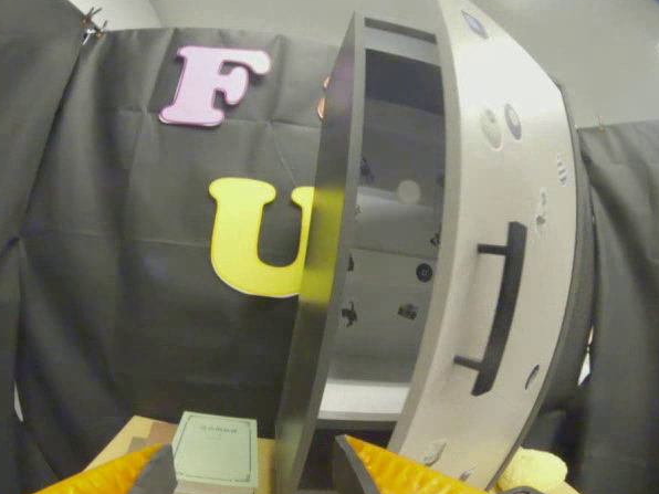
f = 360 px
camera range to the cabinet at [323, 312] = 42 cm.
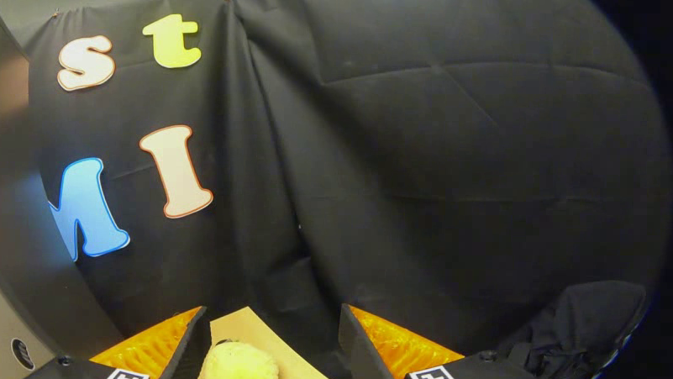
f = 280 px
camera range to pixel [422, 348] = 10 cm.
